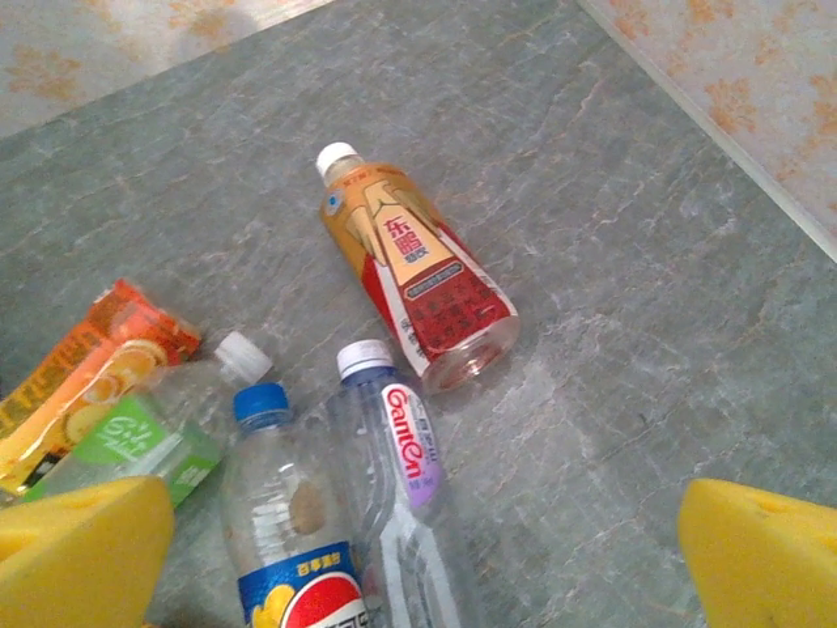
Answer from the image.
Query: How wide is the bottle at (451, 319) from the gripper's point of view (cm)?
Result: About 6.1 cm.
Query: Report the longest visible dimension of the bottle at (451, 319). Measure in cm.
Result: About 18.5 cm.
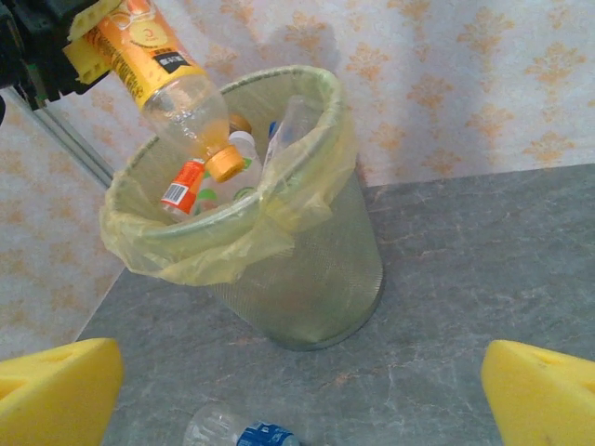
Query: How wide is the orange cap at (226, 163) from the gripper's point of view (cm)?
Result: About 2.9 cm.
